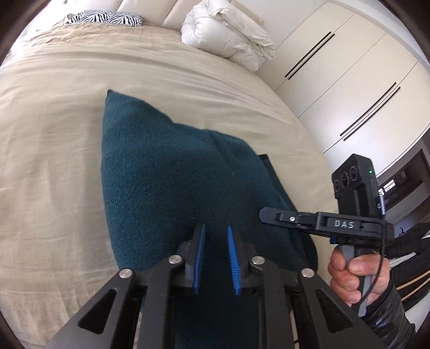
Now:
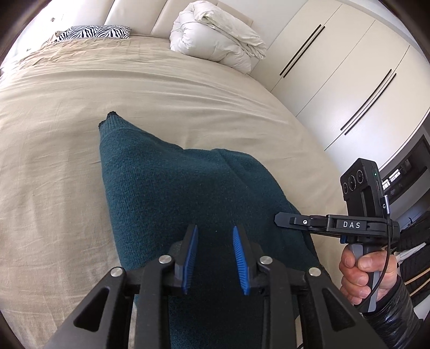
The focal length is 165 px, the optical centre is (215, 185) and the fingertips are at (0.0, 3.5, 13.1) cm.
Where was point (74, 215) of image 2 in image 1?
[95, 186]
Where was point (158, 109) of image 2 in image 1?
[174, 97]
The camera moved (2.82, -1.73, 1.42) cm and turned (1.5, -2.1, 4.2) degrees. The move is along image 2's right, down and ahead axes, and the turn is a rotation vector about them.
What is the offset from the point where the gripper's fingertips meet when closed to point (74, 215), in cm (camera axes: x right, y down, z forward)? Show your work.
Match in image 1: (95, 186)
Lens distortion: too large to triangulate
Depth by eye ≈ 11.9 cm
Right of the camera ≈ -14.1 cm
Down from the camera ≈ 3.0 cm
From the fingertips = (right, down, depth) - fingertips = (-14.1, 3.0, 11.9) - (0.0, 3.5, 13.1) = (-14.1, -0.5, -1.2) cm
Between the fingers? no
